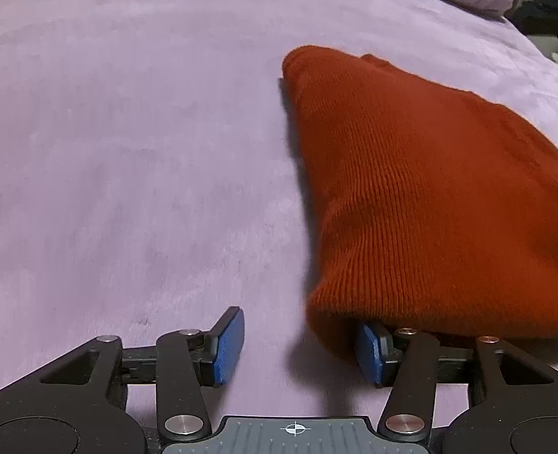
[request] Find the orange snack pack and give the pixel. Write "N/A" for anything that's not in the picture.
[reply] N/A
[request] Depth to the spot at (206, 70), please. In mm, please. Use a full sentence.
[reply] The estimated depth of the spot at (206, 70) from the camera is 309 mm.
[request] For my depth test, please say which of the spot at (204, 355) and the rust-red ribbed knit garment located at (432, 193) is the farther object. Use a full sentence. Write "N/A" for anything that's not in the picture.
[reply] Of the spot at (204, 355) and the rust-red ribbed knit garment located at (432, 193), the one sitting further away is the rust-red ribbed knit garment located at (432, 193).
[request] How far does the camera sit from the spot at (554, 247), in mm? Use a full sentence.
[reply] The camera is separated from the spot at (554, 247) by 162 mm.
[request] Depth estimate for the lilac plush bedspread located at (92, 134), please. In mm, please. Use a full sentence. Write "N/A" for anything that's not in the picture.
[reply] Seen from the camera, the lilac plush bedspread located at (92, 134) lies at a depth of 239 mm.
